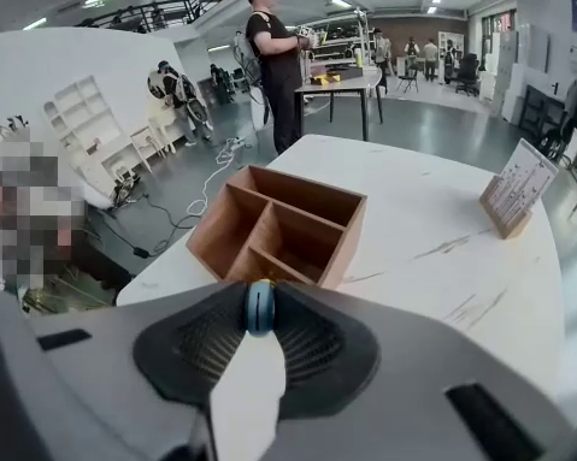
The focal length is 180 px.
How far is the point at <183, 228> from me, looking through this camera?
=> approx. 152.9cm
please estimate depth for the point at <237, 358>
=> approx. 21.3cm
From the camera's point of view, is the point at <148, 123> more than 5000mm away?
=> no
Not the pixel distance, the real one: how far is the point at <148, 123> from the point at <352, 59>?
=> approx. 401.0cm
